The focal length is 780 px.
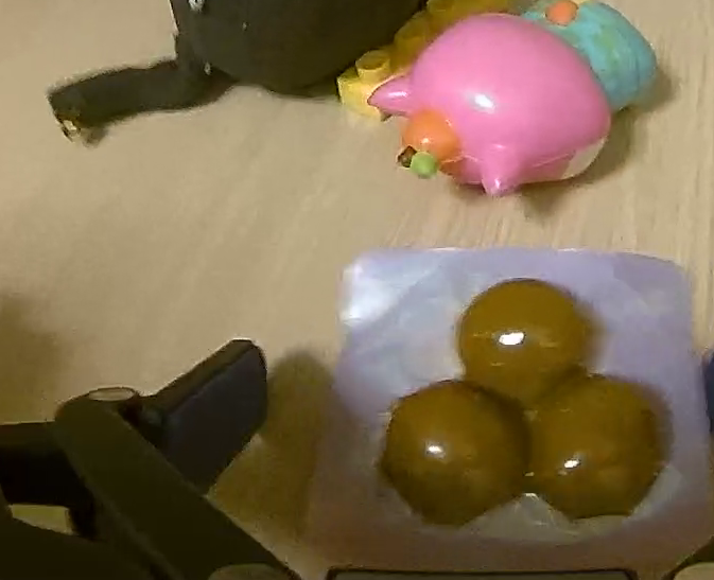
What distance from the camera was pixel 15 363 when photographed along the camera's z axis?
0.186 meters

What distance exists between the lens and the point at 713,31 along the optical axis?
21.0cm

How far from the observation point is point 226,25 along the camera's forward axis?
0.182 meters

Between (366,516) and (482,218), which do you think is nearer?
(366,516)

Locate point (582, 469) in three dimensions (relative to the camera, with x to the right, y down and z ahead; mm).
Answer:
(38, 32, 133)

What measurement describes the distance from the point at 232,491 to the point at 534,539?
0.199ft

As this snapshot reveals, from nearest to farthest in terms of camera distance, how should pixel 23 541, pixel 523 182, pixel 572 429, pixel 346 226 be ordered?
pixel 23 541
pixel 572 429
pixel 523 182
pixel 346 226

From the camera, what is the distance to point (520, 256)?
6.89 inches

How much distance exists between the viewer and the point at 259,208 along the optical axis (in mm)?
200

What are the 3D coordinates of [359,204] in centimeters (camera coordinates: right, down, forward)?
(0.0, -2.1, 19.5)

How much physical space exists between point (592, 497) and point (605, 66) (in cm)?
10.0

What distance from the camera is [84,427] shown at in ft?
0.294

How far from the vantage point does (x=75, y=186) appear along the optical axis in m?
0.215

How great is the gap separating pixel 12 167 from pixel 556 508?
0.595 feet

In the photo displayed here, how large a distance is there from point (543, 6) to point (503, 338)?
93 mm

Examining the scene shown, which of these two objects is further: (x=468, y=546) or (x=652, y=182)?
(x=652, y=182)

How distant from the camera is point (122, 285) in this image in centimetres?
19.4

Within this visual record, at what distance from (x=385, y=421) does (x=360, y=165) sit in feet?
0.235

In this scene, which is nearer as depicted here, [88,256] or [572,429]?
[572,429]

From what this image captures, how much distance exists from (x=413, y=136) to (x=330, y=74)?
4.3 cm

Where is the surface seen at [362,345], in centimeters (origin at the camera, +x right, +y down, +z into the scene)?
(0.1, 1.2, 17.2)

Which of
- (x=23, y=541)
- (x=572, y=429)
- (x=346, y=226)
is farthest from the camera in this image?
(x=346, y=226)

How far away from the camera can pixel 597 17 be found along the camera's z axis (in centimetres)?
17.9
